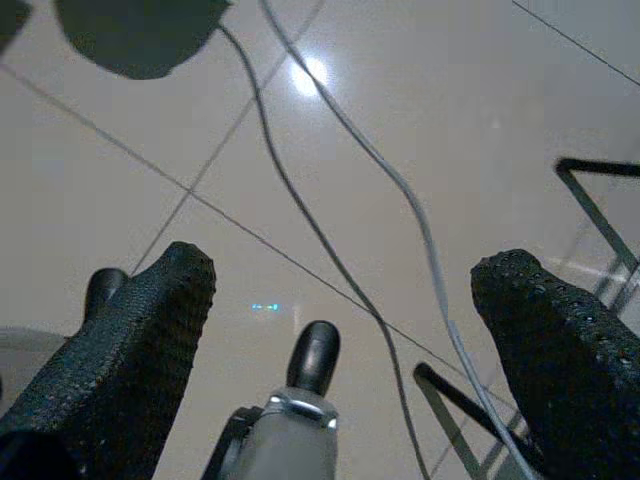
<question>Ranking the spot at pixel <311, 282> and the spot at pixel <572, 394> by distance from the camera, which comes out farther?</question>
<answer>spot at pixel <311, 282></answer>
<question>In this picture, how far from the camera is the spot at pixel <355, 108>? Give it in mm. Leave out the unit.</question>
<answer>689</answer>
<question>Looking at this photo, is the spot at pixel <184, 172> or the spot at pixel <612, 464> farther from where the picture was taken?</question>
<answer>spot at pixel <184, 172></answer>
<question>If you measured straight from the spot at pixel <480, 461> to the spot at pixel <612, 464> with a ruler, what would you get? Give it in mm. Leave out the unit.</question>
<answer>719</answer>
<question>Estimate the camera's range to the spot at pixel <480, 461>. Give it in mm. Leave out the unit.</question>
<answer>654</answer>
